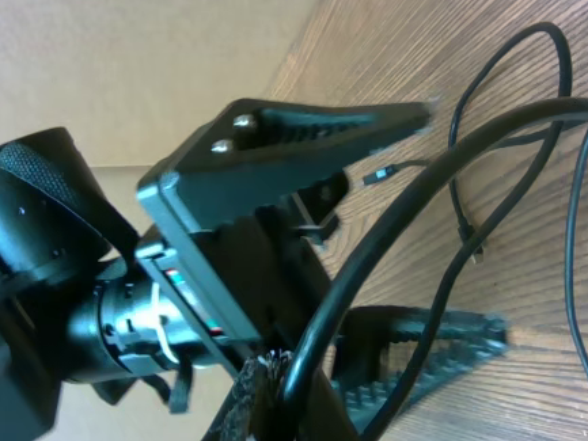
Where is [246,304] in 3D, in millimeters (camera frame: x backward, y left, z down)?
(-155, 17, 30)

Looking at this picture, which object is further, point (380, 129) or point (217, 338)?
point (217, 338)

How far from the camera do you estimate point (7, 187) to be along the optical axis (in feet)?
0.592

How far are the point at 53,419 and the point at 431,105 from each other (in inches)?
12.74

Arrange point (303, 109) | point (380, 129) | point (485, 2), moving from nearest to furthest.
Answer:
point (380, 129) → point (303, 109) → point (485, 2)

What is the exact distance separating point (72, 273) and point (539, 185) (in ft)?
0.877

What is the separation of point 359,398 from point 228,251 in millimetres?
86

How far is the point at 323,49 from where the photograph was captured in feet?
1.629

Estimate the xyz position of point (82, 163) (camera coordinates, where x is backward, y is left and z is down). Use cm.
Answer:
(-20.7, 10.0, -2.7)

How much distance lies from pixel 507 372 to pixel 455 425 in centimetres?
8.6

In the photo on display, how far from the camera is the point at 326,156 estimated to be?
129 millimetres

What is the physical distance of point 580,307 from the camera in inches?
10.16

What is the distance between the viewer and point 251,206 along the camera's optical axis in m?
0.134

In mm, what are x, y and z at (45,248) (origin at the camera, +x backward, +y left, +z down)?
(-188, 106, 12)

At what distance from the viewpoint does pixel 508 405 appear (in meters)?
0.315

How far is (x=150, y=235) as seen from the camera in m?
0.152

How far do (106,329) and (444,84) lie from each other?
0.943 ft

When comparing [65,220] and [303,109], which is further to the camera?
[65,220]

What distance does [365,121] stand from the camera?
5.46 inches

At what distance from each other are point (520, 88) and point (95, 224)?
261mm

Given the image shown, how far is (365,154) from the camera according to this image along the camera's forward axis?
0.427ft

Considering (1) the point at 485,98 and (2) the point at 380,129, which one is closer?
(2) the point at 380,129

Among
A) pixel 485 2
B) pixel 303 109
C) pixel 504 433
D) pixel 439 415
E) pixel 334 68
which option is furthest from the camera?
pixel 334 68
